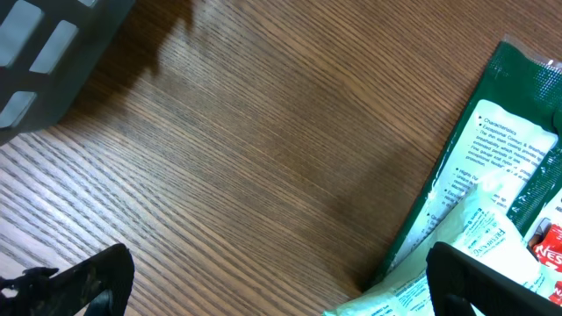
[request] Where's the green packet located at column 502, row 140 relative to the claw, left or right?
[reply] My answer: right.
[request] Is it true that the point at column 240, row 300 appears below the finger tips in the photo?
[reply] Yes.
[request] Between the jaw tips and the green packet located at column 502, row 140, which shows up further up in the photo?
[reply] In the photo, the green packet located at column 502, row 140 appears further up.
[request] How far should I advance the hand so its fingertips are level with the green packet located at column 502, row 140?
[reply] It's 9.2 centimeters.
